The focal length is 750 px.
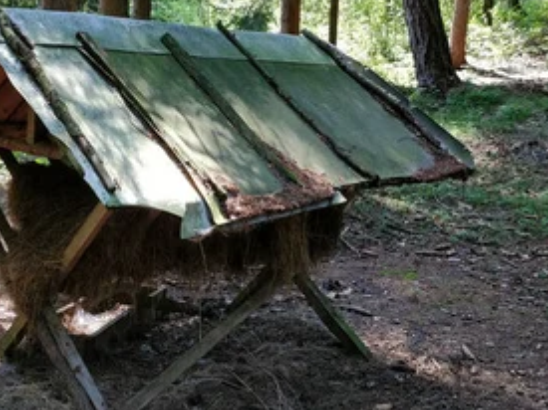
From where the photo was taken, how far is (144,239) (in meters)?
4.47

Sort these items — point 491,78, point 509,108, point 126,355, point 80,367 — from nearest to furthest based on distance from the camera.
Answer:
1. point 80,367
2. point 126,355
3. point 509,108
4. point 491,78

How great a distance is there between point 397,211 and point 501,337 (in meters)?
3.36

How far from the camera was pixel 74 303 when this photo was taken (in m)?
5.38

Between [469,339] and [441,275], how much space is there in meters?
1.47

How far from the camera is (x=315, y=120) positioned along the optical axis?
487cm

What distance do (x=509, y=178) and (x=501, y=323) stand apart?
4.45 metres

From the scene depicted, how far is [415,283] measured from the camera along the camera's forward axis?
7.25 meters

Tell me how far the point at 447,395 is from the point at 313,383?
872 mm

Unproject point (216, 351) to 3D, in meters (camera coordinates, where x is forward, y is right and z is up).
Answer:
(5.50, -0.43, -1.07)

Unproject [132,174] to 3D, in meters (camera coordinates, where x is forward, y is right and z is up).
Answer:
(3.50, -0.67, 0.15)

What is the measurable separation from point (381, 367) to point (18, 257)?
8.76 feet

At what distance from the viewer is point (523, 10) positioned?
24.8 meters

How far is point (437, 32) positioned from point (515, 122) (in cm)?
249

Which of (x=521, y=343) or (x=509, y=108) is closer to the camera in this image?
(x=521, y=343)

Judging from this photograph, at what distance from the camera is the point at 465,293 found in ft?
23.1

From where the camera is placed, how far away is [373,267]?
7.69m

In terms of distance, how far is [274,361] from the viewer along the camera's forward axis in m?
5.32

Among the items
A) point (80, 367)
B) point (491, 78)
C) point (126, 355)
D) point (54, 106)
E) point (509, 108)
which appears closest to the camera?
point (54, 106)

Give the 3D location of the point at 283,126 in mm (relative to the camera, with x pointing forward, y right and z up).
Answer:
(4612, 56, 486)

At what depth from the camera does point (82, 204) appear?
494cm

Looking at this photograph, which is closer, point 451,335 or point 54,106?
point 54,106
